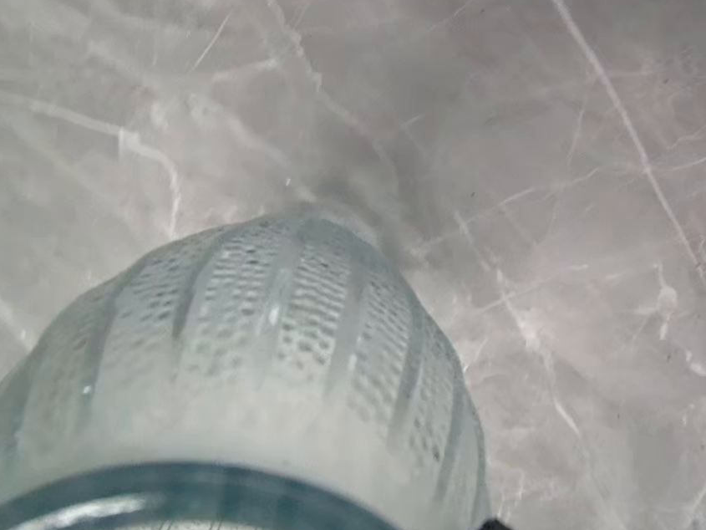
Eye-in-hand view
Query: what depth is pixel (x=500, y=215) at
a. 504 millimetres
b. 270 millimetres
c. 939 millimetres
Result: b
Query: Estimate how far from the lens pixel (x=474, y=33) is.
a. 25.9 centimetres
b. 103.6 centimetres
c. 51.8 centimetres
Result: a
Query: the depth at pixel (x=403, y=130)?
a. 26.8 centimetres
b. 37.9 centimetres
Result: a
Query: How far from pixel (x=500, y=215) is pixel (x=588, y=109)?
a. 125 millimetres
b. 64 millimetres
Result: b
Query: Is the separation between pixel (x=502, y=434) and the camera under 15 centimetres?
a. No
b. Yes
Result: a
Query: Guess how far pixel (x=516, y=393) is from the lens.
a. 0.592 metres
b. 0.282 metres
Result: b
